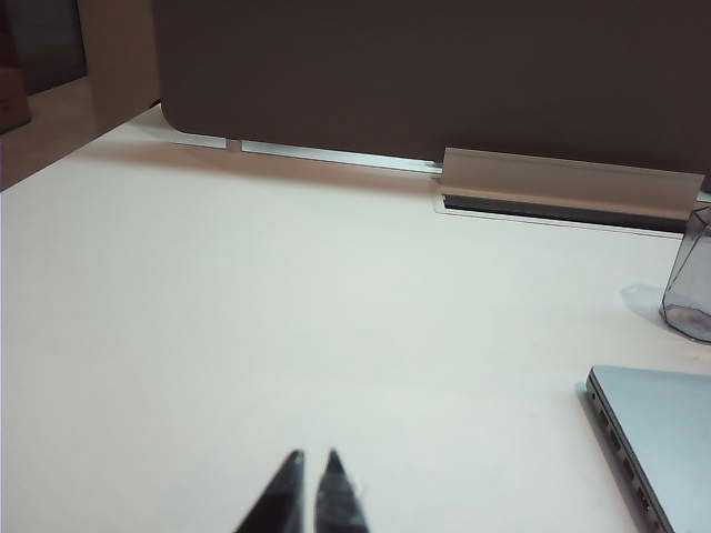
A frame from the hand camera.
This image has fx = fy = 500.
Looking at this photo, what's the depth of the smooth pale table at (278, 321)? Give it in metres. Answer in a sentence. From where the picture was taken, the smooth pale table at (278, 321) is about 0.418 m away.
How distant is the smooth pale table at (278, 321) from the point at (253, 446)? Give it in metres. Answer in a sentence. In the real scene, the point at (253, 446) and the smooth pale table at (278, 321) are separated by 0.129 m, point to point.
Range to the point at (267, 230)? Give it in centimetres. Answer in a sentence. Relative to the camera, the point at (267, 230) sits at a depth of 56.1 cm.
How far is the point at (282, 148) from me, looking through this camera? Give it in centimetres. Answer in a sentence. The point at (282, 148) is at a depth of 79.5 cm.
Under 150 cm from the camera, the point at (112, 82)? No.
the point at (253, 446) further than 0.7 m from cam No.
